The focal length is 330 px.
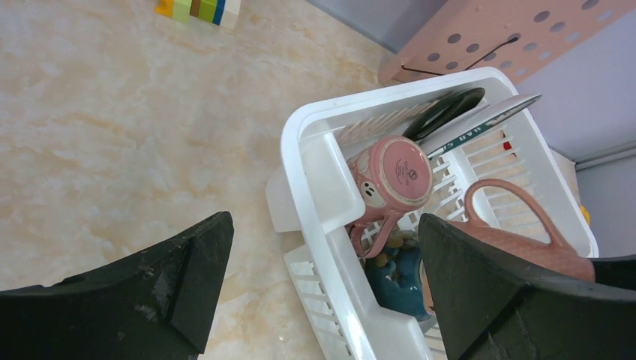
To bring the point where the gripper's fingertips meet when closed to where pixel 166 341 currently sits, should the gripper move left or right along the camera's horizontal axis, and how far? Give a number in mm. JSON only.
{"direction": "left", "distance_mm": 43}

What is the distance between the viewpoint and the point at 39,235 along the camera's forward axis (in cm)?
29.0

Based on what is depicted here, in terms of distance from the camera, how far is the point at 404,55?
51.4cm

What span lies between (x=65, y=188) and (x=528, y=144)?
58.8 cm

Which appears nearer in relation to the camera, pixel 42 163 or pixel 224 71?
pixel 42 163

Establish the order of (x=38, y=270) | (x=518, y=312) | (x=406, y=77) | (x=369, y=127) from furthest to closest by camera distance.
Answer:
(x=406, y=77) > (x=369, y=127) > (x=38, y=270) > (x=518, y=312)

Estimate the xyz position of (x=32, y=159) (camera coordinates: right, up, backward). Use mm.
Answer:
(-275, 20, -303)

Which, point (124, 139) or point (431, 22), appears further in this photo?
point (431, 22)

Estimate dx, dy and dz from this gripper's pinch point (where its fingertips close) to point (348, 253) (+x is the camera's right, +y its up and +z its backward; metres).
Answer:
(0.030, -0.069, -0.243)

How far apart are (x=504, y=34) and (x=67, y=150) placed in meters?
0.594

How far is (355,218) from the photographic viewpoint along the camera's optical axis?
0.326 metres

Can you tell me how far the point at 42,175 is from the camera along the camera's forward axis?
0.993 ft

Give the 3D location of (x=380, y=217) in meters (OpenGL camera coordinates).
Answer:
(0.064, -0.041, -0.360)

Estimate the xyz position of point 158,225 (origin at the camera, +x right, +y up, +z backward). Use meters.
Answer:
(-0.172, -0.047, -0.337)

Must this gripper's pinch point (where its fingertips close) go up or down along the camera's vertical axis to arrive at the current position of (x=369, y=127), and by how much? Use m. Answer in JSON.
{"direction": "up", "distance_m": 0.085}

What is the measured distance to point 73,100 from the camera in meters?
0.333

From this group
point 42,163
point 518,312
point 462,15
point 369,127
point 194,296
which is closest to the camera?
point 518,312

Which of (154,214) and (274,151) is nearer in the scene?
(154,214)

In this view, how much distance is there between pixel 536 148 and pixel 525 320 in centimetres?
49.9

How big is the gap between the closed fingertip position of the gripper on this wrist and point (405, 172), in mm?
220

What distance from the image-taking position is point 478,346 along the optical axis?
91mm

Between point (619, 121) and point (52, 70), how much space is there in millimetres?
1005

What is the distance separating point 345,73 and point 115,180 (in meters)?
0.362

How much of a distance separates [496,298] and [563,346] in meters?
0.021

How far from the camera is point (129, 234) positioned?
1.059ft

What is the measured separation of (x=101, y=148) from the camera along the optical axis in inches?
13.08

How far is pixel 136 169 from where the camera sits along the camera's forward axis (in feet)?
1.123
